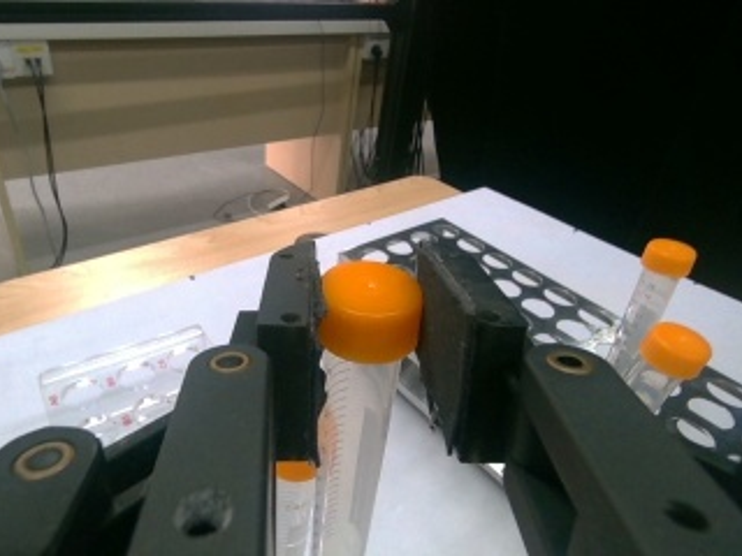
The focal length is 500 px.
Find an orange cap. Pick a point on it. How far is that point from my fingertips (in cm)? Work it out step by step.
Where the fingertips would meet: at (361, 306), depth ≈ 11.2 cm
Orange cap: at (675, 348), depth ≈ 18.4 cm
Ahead = object depth - fingertip depth = 18.4 - 11.2 = 7.2 cm
Right of the fingertips ≈ 12.4 cm
Down from the fingertips ≈ 2.0 cm
Total distance = sqrt(ahead^2 + right^2 + down^2) = sqrt(7.2^2 + 12.4^2 + 2.0^2) = 14.5 cm
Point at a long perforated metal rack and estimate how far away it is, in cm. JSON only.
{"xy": [713, 413], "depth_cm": 23.1}
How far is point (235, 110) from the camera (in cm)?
158.5
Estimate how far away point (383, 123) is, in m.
1.53
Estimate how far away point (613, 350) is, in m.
0.26
